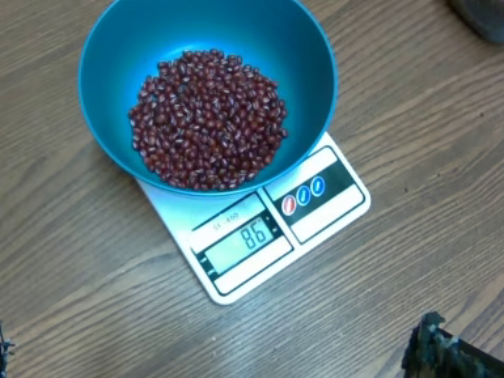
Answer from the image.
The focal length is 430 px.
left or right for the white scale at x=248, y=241 Right
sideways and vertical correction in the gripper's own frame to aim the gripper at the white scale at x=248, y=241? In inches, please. 1.1in right, then 4.2in down
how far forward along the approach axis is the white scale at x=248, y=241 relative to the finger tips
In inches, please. Around 8.3in
